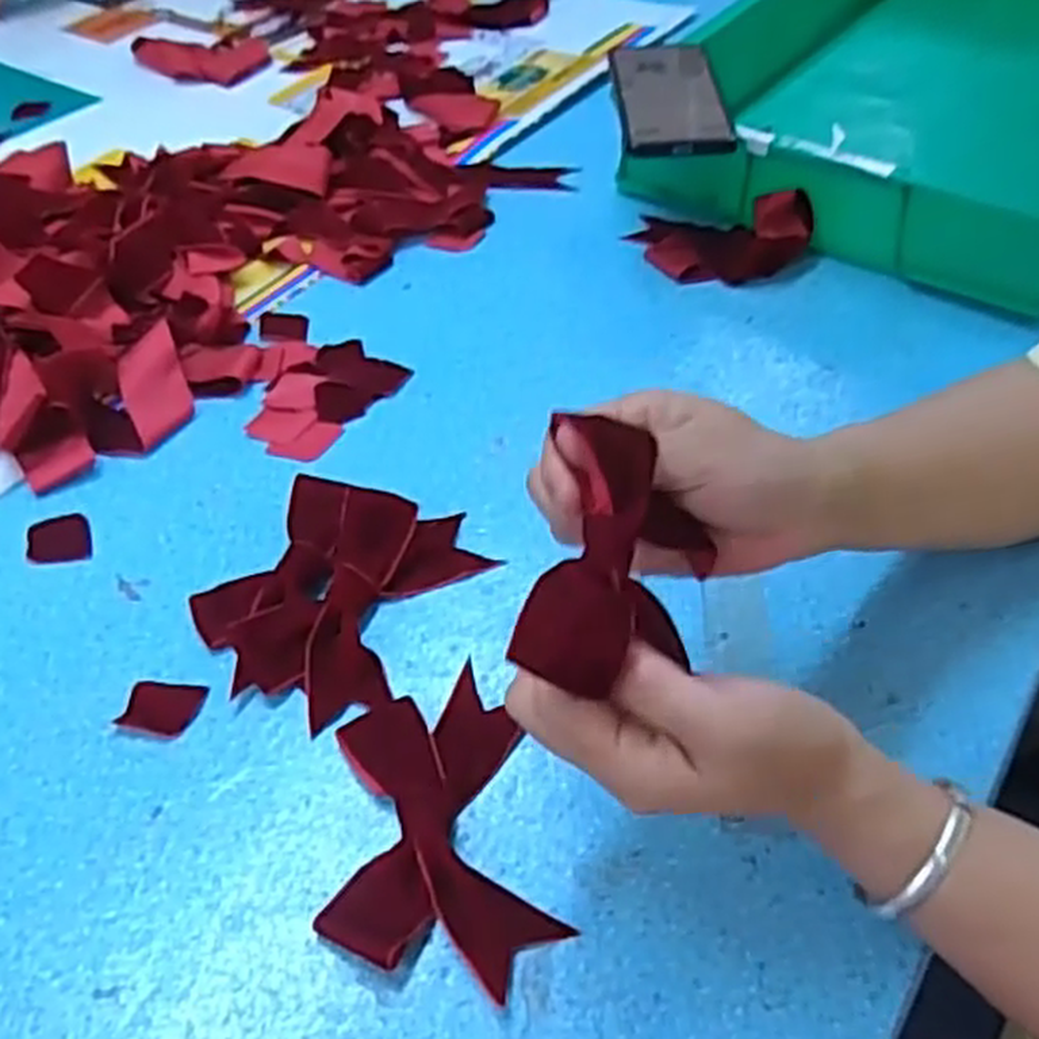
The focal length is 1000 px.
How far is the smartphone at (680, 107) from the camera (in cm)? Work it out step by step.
Opposite edges: (610, 54), (734, 148)
Physical span parallel to the image plane: about 11.5 cm
Span in the image = sqrt((734 - 610)^2 + (148 - 54)^2) = 156 px
Distance = focal length * physical span / span in the image = 1000 * 11.5 / 156 = 73.7 cm
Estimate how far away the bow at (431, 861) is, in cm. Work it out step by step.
Opposite edges: (469, 664), (471, 970)
Physical span parallel to the image plane: about 13.3 cm
Span in the image = sqrt((471 - 469)^2 + (970 - 664)^2) = 306 px
Distance = focal length * physical span / span in the image = 1000 * 13.3 / 306 = 43.5 cm
